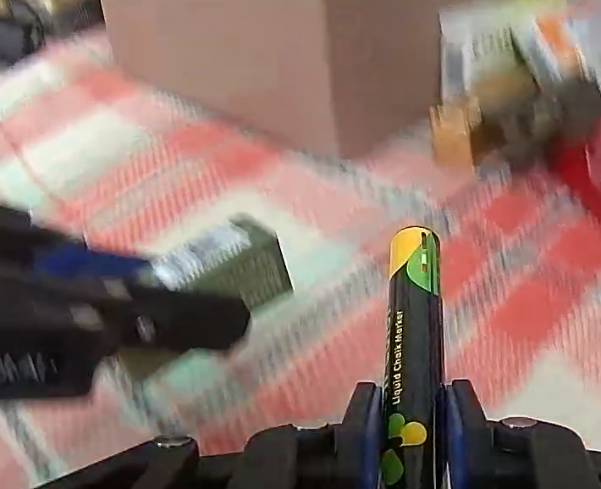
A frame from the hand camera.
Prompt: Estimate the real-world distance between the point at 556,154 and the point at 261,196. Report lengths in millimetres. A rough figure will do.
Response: 161mm

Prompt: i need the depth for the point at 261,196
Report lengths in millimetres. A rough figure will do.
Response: 351mm

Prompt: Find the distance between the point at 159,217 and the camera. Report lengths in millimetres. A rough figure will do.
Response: 352mm

